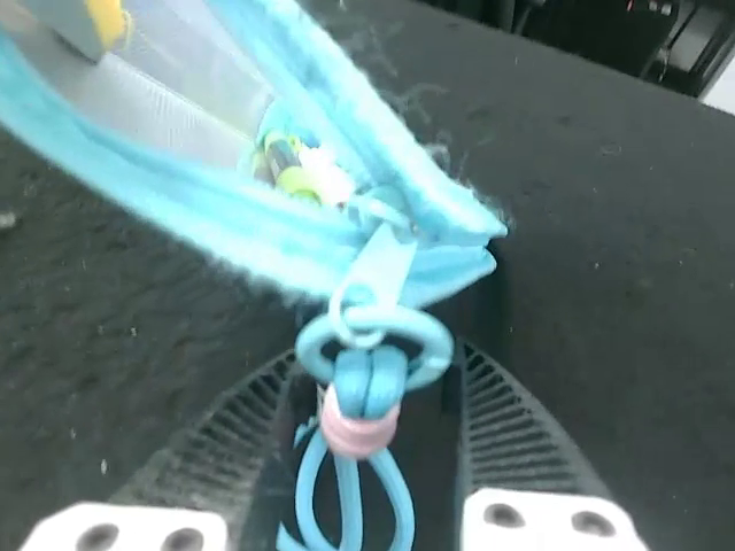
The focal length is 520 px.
Question: From the camera's viewpoint, is the spot at x=43, y=172 closer in than the spot at x=573, y=130? Format: JSON
Answer: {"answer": true}

Question: Check whether the distance from the camera to the spot at x=579, y=21 is below 80 centimeters. Format: JSON
Answer: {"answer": false}

Question: In three-dimensional space, how far apart are the spot at x=652, y=253 and the spot at x=608, y=260? Report lengths in cm. Roughly is fine. Format: JSON
Answer: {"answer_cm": 3}

Question: The spot at x=36, y=320 closer than the spot at x=21, y=199? Format: JSON
Answer: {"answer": true}

Question: How far away from the viewer does the spot at x=652, y=253 sit? Report lengths in cm. Roughly is fine. Format: JSON
Answer: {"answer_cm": 27}

Question: I'd like the distance from the camera to the spot at x=608, y=260. Report lengths in cm. Roughly is fine. Format: JSON
Answer: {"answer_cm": 26}

